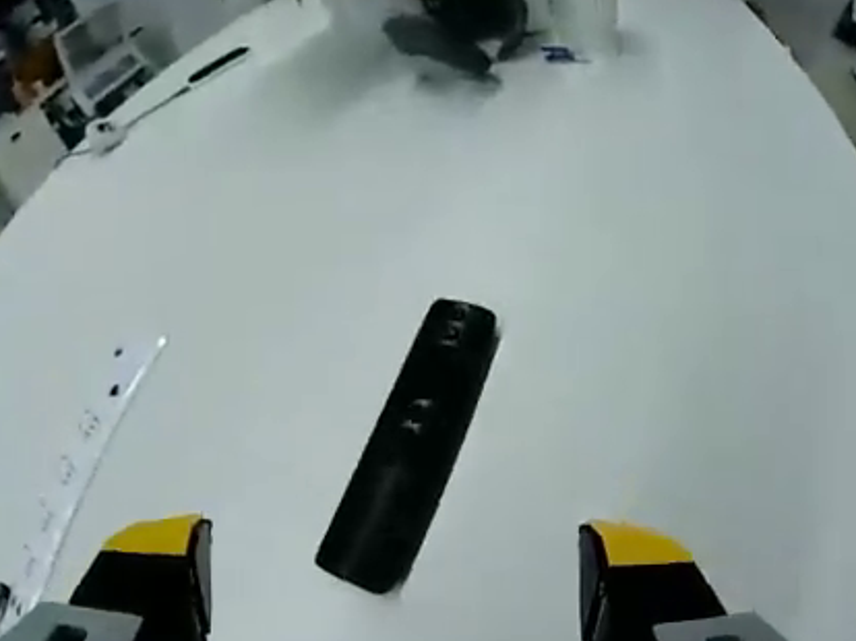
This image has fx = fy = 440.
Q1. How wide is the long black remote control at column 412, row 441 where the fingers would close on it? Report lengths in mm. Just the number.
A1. 41

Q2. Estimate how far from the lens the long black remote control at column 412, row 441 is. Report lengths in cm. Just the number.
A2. 19.2

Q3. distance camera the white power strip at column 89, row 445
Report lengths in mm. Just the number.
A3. 238

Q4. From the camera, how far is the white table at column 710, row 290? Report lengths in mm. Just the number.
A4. 214

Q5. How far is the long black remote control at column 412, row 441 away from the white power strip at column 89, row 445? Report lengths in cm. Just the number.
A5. 23.0

